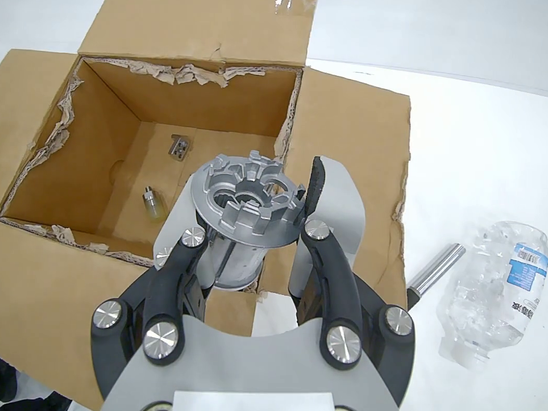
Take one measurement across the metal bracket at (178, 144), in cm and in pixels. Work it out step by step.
Actual size ~ 4.2 cm
Edge pixels: (176, 159), (181, 135)
Size in pixels = sqrt((181 - 176)**2 + (159 - 135)**2) = 25 px
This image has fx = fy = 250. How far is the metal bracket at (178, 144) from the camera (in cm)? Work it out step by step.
Depth = focal length * actual size / size in pixels = 250 * 4.2 / 25 = 42.0 cm
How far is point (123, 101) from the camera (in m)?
0.402
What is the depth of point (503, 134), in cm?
37.1
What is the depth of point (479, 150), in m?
0.368
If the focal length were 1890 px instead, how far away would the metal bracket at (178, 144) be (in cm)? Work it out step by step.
Depth = focal length * actual size / size in pixels = 1890 * 4.2 / 25 = 317.5 cm
